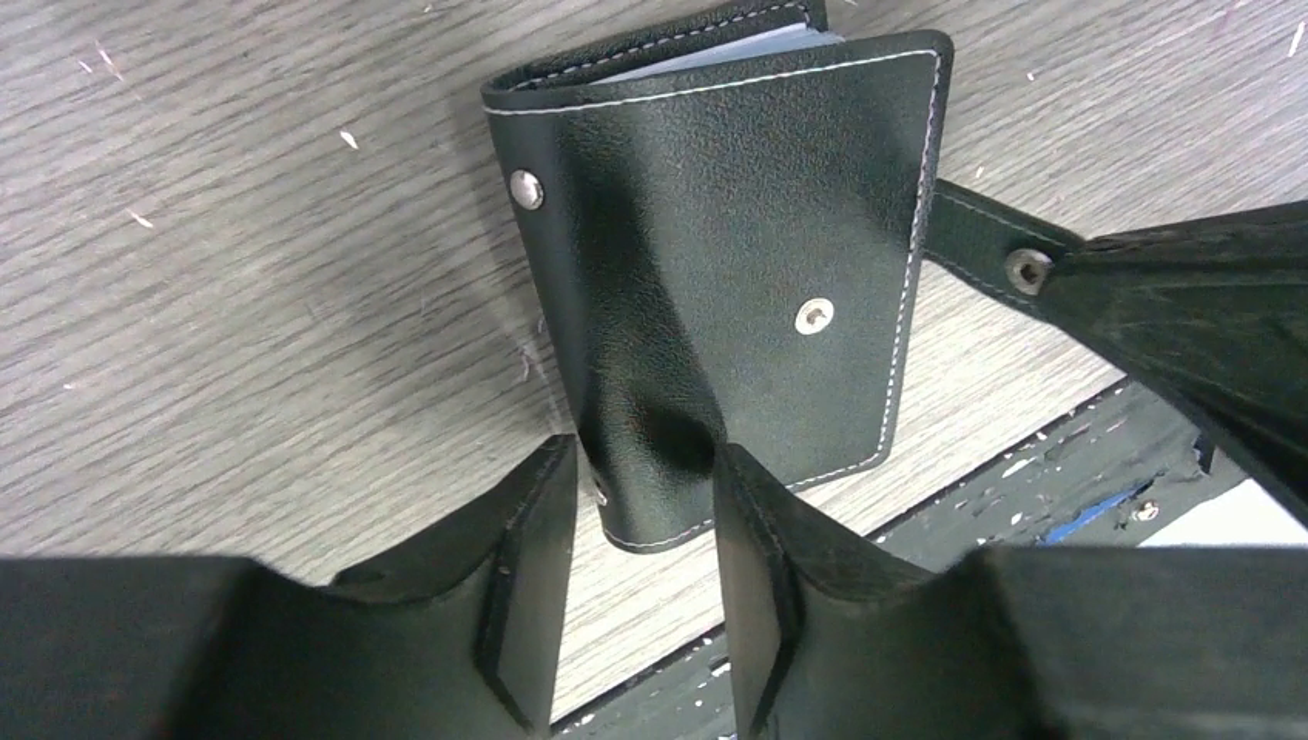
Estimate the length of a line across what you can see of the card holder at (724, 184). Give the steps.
Real span ≈ 7.7 cm
Edges: (546, 319), (929, 210)
Span in pixels = √((929 - 546)² + (319 - 210)²) = 398 px
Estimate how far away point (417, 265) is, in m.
0.13
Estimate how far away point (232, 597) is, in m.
0.03
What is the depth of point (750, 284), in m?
0.13
